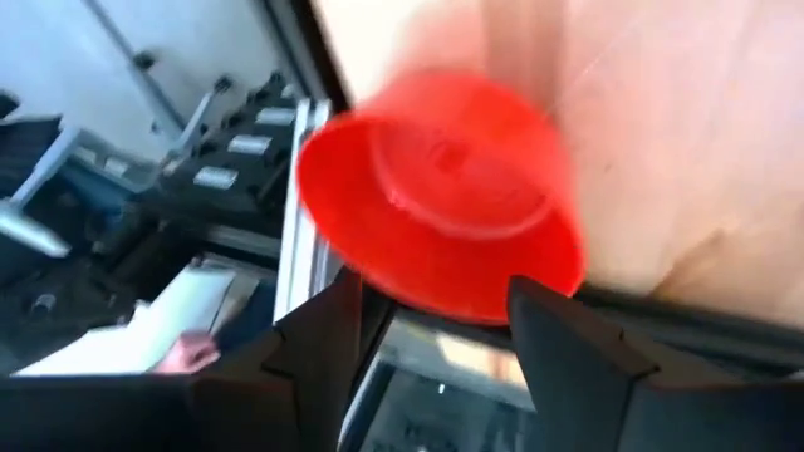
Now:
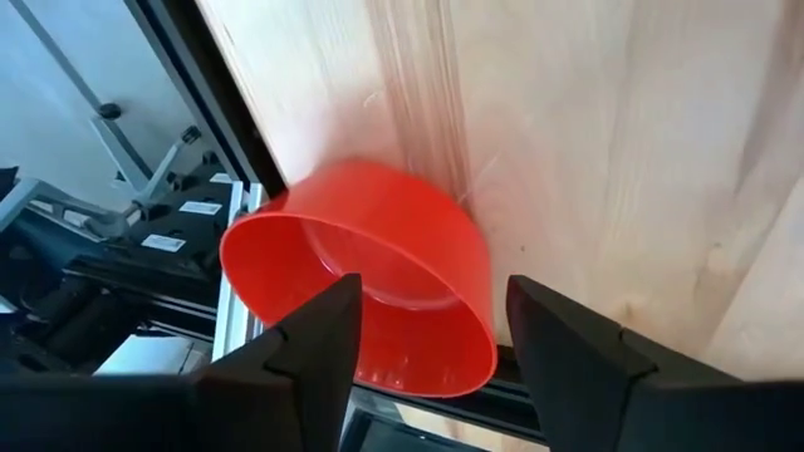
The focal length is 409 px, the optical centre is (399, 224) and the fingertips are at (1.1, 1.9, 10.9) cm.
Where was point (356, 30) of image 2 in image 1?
out of view
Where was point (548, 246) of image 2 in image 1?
[637, 166]
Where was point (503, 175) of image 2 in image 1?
[601, 81]
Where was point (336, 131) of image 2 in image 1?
[414, 37]
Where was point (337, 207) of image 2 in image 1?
[415, 117]
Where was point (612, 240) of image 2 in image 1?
[715, 156]
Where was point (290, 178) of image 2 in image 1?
[359, 93]
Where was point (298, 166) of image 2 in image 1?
[369, 80]
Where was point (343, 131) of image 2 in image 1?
[423, 36]
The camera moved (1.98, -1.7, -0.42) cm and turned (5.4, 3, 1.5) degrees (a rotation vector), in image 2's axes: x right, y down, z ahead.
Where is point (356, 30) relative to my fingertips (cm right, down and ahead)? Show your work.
Same point in image 1: out of view, so can't triangulate
Estimated depth ≈ 12.1 cm
Right of the camera = (x - centre x) * depth / focal length = (356 - 399) * 12.1 / 409 = -1.3 cm
Down from the camera = (y - centre y) * depth / focal length = (30 - 224) * 12.1 / 409 = -5.7 cm
Offset = (right, down, depth) - fingertips = (-1.3, -5.7, 12.1) - (1.1, 1.9, 10.9) = (-2.4, -7.6, 1.2) cm
Is that point where the fingertips would close? no
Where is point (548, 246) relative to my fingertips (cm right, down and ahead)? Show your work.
Same point in image 1: (637, 166)
Lens distortion: small
Without the rotation = (637, 166) rotated by (-5.4, -3, -1.5) degrees = (606, 200)
Shift in x = 606 - 548 = 58 px
Pixels from centre = 606 - 399 = 207 px
Depth = (focal length * move right - pixels from centre * move ahead) / shift = (409 * 1.98 - 207 * (-0.42)) / 58 = (809.82 - (-86.94)) / 58 = 896.76 / 58 = 15.5 cm
Right of the camera = (x - centre x) * depth / focal length = (548 - 399) * 15.5 / 409 = 5.6 cm
Down from the camera = (y - centre y) * depth / focal length = (246 - 224) * 15.5 / 409 = 0.8 cm
Offset = (right, down, depth) - fingertips = (5.6, 0.8, 15.5) - (1.1, 1.9, 10.9) = (4.5, -1.1, 4.6) cm
Is that point where the fingertips would close? no
